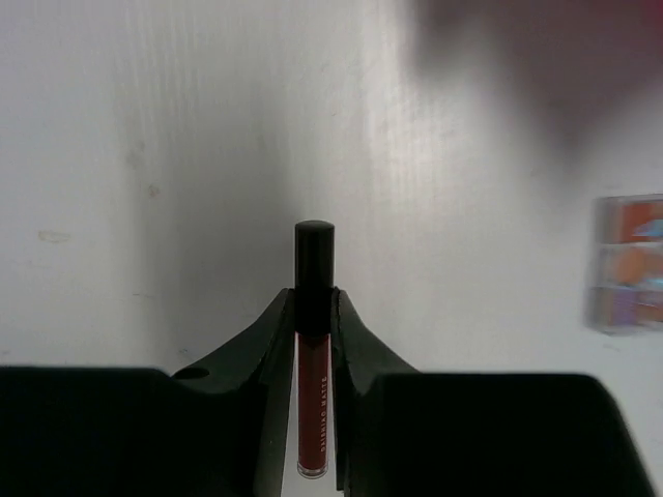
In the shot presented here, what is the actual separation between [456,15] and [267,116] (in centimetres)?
8.4

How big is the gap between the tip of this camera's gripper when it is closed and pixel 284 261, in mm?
39

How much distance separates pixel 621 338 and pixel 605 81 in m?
0.12

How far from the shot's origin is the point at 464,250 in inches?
7.20

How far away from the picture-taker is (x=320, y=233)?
0.13 meters

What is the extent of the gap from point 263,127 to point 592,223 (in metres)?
0.15

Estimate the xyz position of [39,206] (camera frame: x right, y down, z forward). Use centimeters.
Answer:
(-12.8, -2.1, 17.6)

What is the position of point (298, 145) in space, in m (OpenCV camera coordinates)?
(-0.014, -0.046, 0.170)

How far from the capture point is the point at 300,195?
0.18m

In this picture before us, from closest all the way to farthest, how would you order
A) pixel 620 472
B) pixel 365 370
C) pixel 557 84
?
pixel 620 472 → pixel 365 370 → pixel 557 84

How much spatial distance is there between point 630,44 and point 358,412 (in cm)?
19.3

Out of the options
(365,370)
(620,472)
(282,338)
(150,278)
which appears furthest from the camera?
(150,278)

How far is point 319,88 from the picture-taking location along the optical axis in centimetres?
16.4

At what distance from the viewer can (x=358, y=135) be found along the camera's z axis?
0.17 metres

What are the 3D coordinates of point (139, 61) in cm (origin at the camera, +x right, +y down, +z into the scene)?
(-7.7, -7.7, 16.1)

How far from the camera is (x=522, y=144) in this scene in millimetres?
171

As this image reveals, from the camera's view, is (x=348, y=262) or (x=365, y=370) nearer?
(x=365, y=370)

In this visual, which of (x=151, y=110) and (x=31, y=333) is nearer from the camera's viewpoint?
(x=151, y=110)

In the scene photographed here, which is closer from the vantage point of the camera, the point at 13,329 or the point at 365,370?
the point at 365,370

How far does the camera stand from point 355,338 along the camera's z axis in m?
0.10

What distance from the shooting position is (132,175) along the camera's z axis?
0.566ft

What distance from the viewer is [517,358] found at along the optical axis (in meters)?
0.20

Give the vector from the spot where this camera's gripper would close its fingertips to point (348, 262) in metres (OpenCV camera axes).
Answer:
(0.014, -0.013, 0.034)

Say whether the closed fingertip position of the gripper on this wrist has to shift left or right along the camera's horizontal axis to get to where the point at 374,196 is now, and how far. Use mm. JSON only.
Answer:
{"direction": "right", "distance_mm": 25}

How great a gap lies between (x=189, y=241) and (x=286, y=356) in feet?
0.32

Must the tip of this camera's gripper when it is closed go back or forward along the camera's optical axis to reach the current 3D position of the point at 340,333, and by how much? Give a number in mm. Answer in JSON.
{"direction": "back", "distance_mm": 49}

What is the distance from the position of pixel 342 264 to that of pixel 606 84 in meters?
0.13
